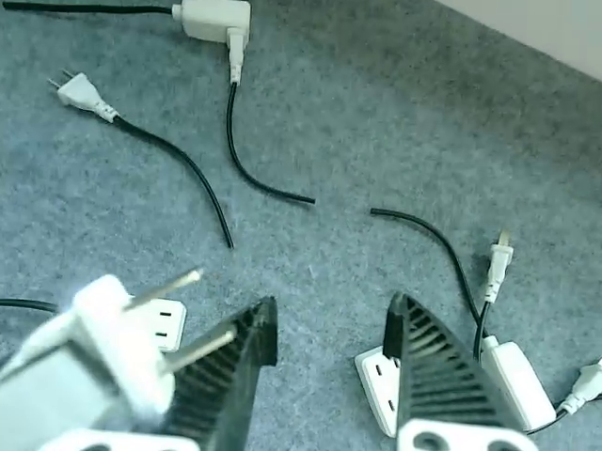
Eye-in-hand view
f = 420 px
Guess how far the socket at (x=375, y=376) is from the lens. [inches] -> ~10.1 in
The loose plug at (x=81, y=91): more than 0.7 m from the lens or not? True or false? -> false
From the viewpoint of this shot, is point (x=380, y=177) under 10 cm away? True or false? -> false
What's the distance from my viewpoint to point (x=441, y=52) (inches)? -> ~14.4 in
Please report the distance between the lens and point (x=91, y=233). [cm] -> ~28.8 cm
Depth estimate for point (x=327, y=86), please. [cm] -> ~34.6 cm
